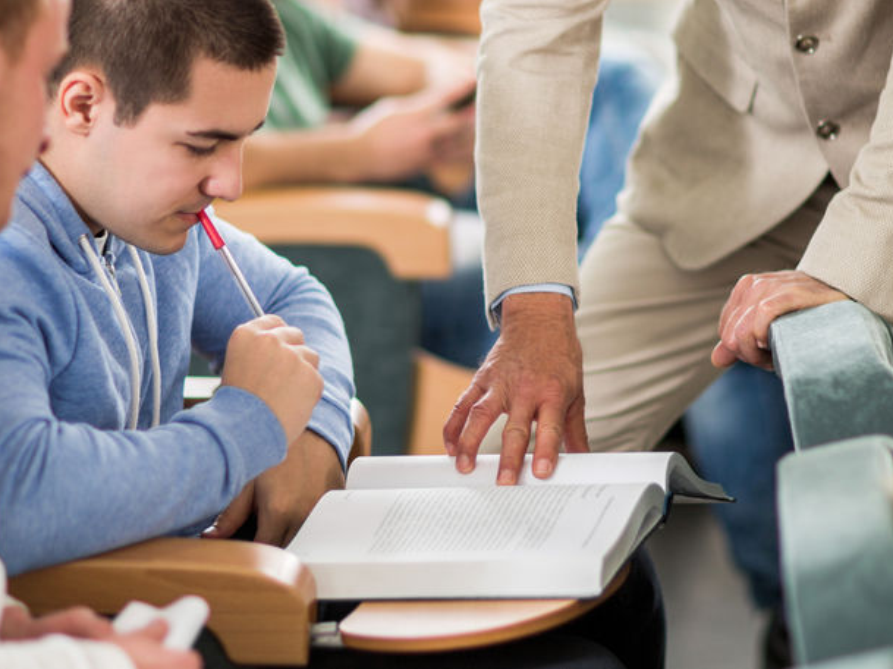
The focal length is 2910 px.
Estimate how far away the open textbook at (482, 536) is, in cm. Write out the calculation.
Endpoints: (311, 511), (728, 502)
True size ≈ 33.1 cm
Size in the image = √((728 - 311)² + (511 - 502)²) = 417 px
Distance = focal length × true size / size in the image = 2910 × 33.1 / 417 = 231.0 cm
